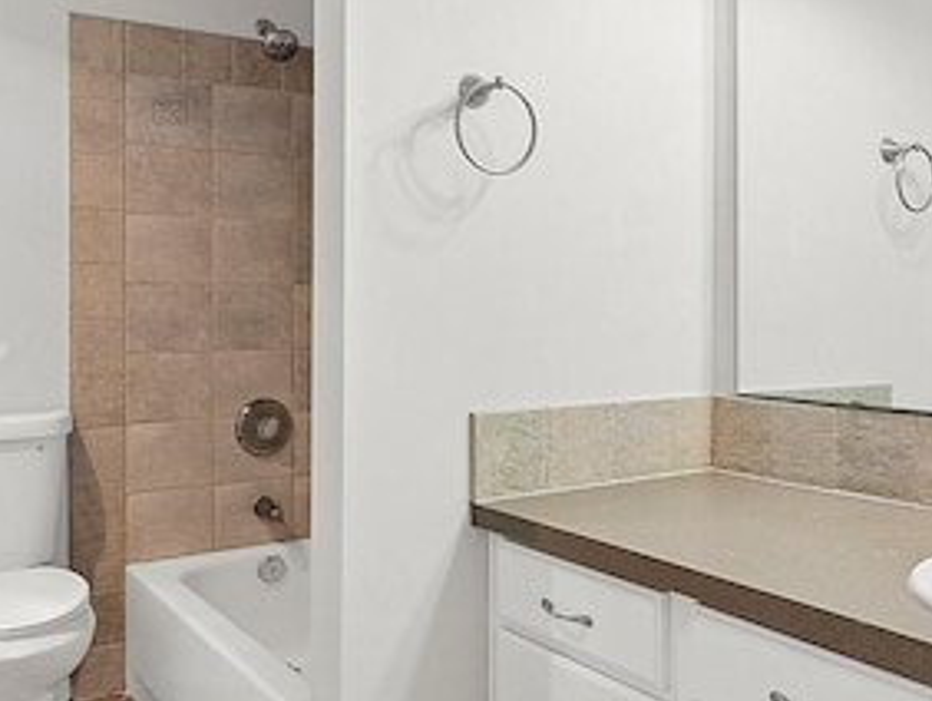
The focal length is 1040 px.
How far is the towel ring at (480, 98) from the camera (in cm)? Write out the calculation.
Endpoints: (495, 76), (495, 178)
True span ≈ 18.1 cm
Apparent span = 178 - 76 = 102 px
Distance = focal length × true span / apparent span = 1040 × 18.1 / 102 = 184.5 cm
